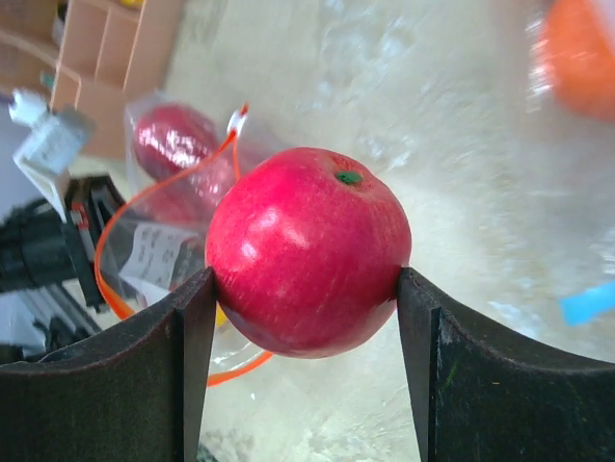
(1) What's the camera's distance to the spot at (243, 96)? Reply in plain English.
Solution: Its depth is about 16.0 in.
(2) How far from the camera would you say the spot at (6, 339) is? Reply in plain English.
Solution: It's roughly 31.9 in from the lens.
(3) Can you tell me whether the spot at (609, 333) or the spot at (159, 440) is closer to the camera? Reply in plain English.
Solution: The spot at (159, 440) is closest.
